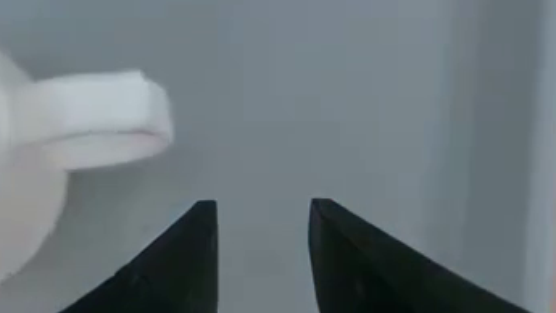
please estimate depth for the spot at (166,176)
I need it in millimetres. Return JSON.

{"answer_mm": 184}

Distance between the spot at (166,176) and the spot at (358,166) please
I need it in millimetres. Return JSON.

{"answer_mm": 69}

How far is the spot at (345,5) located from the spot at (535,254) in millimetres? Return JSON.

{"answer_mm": 109}

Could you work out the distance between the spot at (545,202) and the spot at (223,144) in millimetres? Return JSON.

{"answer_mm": 112}

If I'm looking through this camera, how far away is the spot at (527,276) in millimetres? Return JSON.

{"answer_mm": 184}

